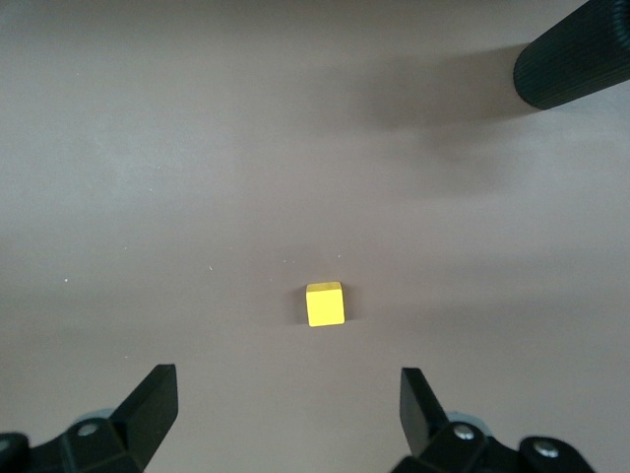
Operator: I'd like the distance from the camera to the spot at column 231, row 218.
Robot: 55.8 centimeters
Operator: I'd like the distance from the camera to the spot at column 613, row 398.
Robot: 58.8 centimeters
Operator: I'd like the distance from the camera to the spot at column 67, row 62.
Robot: 53.2 centimeters
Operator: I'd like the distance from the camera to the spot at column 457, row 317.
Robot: 57.4 centimeters
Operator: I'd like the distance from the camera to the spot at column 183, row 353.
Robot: 58.4 centimeters
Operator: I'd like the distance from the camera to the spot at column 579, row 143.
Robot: 54.2 centimeters
